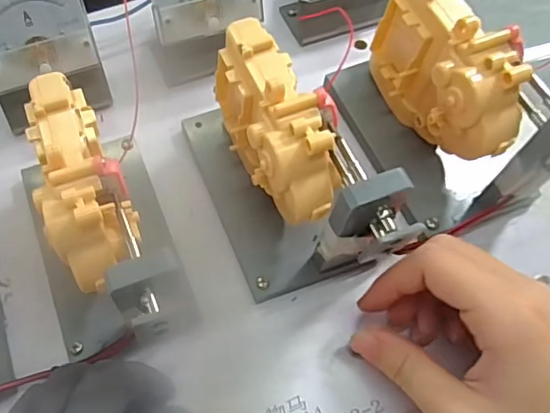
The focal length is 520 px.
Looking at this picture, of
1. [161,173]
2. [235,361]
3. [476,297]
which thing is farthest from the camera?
[161,173]

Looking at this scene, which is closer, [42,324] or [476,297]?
[476,297]

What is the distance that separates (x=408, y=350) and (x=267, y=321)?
69 millimetres

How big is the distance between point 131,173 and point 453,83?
17.3 cm

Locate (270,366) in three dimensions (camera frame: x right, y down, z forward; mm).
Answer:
(-4, 81, 261)

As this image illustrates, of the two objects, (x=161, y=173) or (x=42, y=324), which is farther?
(x=161, y=173)

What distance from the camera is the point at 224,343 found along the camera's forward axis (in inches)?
10.28

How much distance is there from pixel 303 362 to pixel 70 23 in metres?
0.23

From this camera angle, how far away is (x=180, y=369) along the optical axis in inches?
9.72

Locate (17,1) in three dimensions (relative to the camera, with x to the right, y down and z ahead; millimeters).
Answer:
(-141, -111, 268)

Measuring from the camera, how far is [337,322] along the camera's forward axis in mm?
273

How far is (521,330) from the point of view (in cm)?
21.5

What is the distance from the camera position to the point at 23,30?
27.6 centimetres

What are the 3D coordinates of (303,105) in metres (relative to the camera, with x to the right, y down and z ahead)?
(0.010, -0.043, 0.233)

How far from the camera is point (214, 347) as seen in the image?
10.18 inches

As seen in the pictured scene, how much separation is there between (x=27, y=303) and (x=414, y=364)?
0.20 meters

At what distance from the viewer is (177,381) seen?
243 millimetres

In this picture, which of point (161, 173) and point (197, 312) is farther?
point (161, 173)

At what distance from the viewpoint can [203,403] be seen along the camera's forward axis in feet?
0.80

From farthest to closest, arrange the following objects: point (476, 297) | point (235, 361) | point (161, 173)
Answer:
point (161, 173)
point (235, 361)
point (476, 297)

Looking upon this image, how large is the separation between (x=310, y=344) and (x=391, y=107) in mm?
149

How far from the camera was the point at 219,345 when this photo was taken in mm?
260

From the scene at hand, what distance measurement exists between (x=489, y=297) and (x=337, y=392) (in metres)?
0.08
